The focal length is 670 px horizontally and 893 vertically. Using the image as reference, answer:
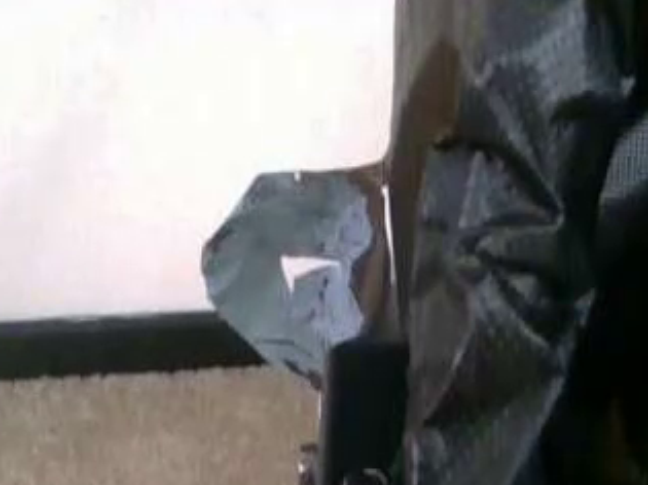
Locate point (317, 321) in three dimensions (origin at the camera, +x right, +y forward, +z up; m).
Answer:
(-0.001, 0.143, -0.013)

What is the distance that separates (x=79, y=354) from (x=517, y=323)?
1.862 ft

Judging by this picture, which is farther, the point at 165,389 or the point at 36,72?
the point at 165,389

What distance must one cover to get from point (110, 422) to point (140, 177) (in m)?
0.176

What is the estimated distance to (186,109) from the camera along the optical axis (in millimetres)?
496

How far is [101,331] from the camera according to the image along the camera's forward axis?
586 mm

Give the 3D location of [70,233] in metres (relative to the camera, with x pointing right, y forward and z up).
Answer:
(-0.196, 0.529, 0.004)

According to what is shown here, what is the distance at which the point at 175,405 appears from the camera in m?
0.607

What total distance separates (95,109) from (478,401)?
1.462 ft

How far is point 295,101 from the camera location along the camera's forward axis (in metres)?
0.513

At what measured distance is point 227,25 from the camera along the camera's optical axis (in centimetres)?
47.1

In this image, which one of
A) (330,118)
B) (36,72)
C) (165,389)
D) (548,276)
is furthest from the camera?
(165,389)

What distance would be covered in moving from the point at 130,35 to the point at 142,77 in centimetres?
2.4

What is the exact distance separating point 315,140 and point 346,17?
0.080 metres

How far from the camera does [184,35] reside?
468 millimetres

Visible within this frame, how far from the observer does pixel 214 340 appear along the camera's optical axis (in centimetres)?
61.7

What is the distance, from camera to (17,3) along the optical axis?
0.433 metres

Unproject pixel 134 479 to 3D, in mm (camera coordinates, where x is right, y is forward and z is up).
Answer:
(-159, 558, -151)

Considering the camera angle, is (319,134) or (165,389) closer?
(319,134)

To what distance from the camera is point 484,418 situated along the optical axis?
0.080 meters

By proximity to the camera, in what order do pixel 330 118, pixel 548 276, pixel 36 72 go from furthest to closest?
pixel 330 118 > pixel 36 72 > pixel 548 276

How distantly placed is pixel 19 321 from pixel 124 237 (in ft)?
0.358

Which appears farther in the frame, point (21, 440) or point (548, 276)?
point (21, 440)
